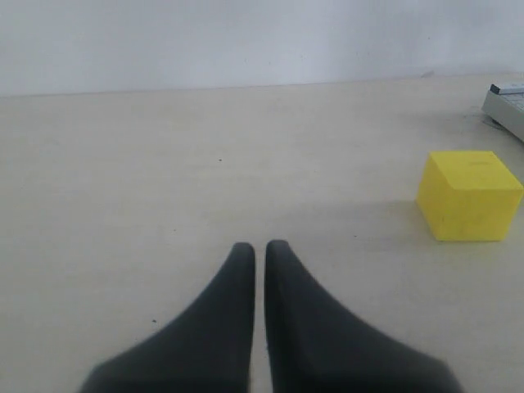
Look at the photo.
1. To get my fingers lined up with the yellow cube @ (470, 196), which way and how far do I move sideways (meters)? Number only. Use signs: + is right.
+0.176
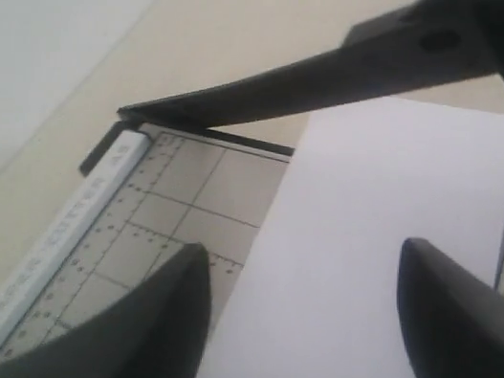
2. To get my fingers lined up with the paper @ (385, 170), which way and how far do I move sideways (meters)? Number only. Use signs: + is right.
+0.039
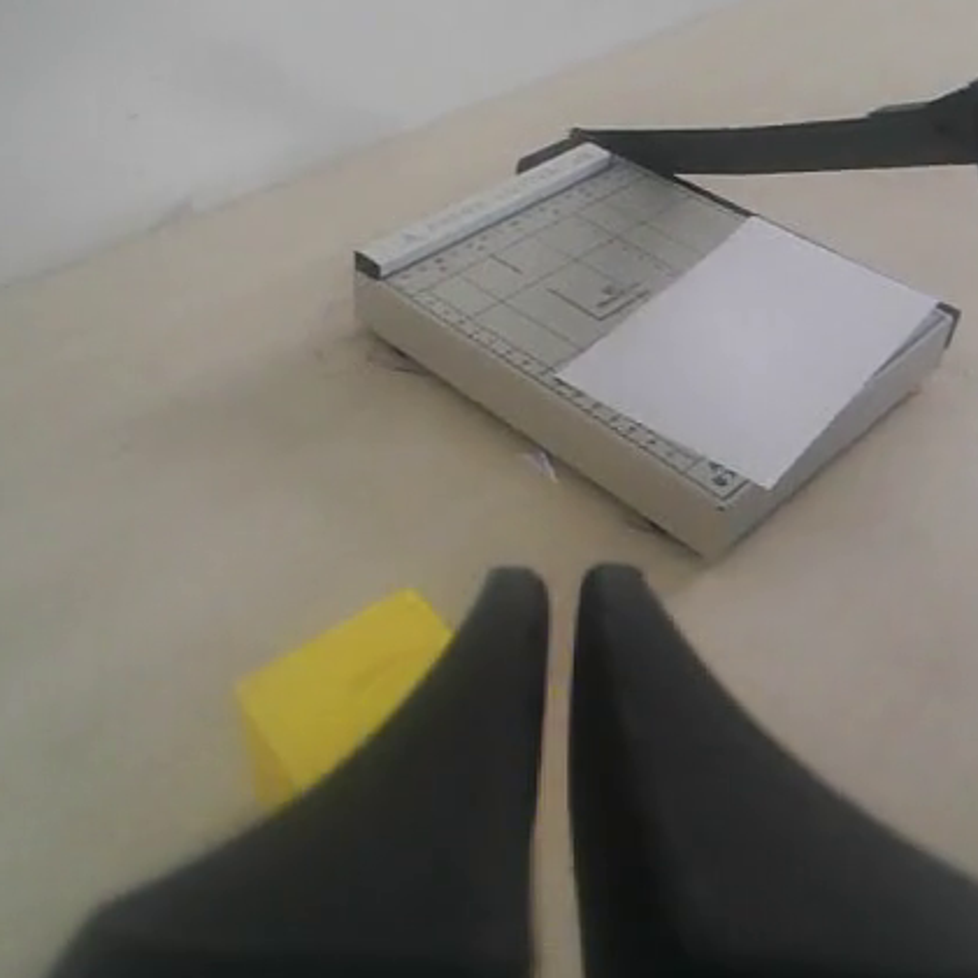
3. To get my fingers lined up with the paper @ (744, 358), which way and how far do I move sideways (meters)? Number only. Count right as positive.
+0.071
